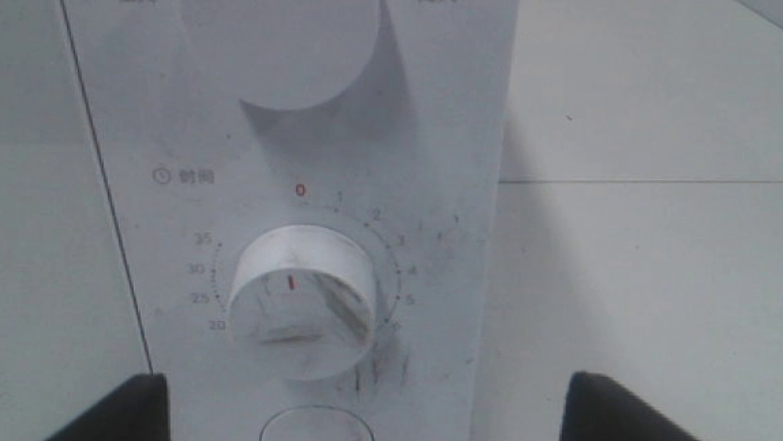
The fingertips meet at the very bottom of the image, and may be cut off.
Prompt: For the fingers to point straight at the knob at x=280, y=18, how much horizontal and vertical travel is needed? Roughly is fine.
Response: 2 cm to the left, then 7 cm up

Prompt: Along the tool's pointing axis, how far past the tip is the knob at x=280, y=18? Roughly is fine.
Response: 3 cm

